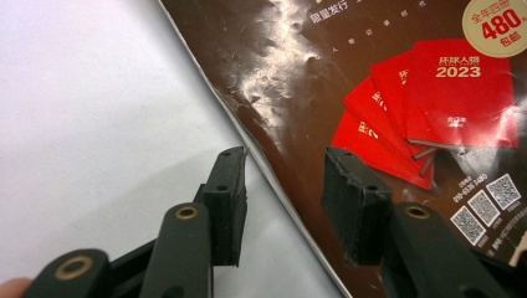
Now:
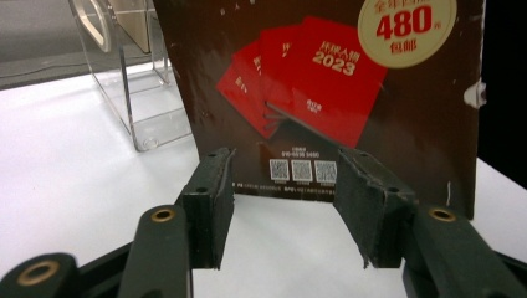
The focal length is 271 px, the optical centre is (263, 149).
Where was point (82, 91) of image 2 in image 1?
out of view
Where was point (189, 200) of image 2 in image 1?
on the gripper
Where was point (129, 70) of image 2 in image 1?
out of view
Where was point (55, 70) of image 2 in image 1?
out of view
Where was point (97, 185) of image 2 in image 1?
out of view
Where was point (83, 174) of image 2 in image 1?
out of view
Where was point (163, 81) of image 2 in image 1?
out of view
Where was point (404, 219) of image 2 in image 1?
on the gripper
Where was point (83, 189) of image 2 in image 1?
out of view
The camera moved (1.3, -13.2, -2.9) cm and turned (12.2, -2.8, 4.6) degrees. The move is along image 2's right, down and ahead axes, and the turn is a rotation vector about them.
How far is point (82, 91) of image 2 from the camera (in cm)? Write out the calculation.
Same point in image 1: out of view, so can't triangulate
Estimated depth ≈ 33.5 cm
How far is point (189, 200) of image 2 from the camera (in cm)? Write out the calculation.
Same point in image 1: it moves with the camera, so can't triangulate
Estimated depth ≈ 7.2 cm
